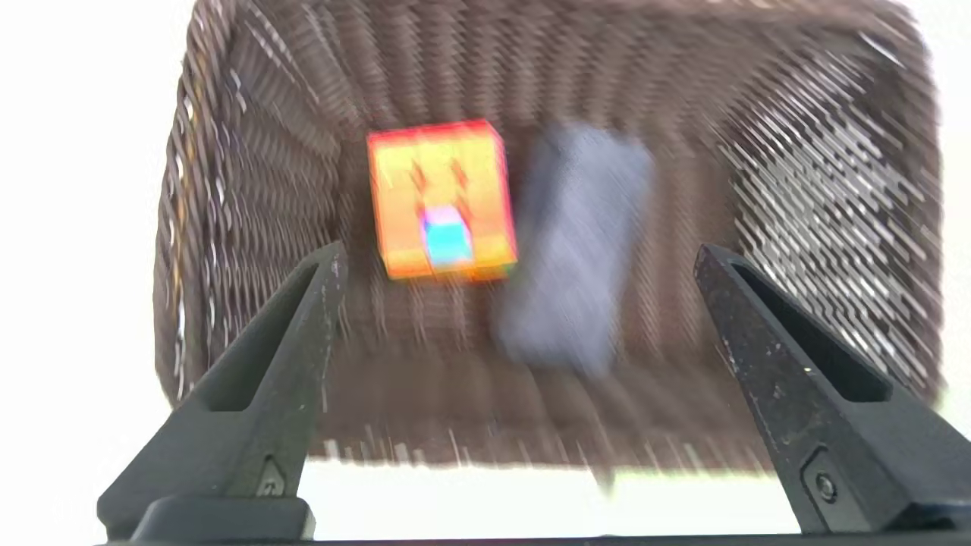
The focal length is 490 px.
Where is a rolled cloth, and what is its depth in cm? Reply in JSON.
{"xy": [577, 242], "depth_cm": 23.9}
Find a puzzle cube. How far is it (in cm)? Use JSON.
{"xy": [440, 202], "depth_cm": 23.3}
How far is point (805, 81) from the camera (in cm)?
23.5
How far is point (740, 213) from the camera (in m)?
0.284
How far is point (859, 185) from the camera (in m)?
0.219
